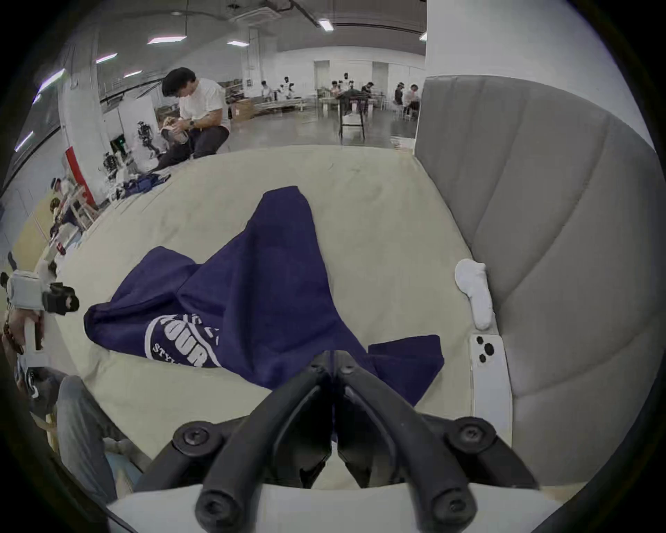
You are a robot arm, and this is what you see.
how far between point [328, 186] and the white sock at [474, 292]
Report lengths in cm.
roughly 45.0 cm

What's the distance from my viewpoint to the white sock at [474, 292] in cm?
roughly 28.4 cm

Out of the navy cloth at [258, 287] and point [351, 255], which is closer in?
the navy cloth at [258, 287]

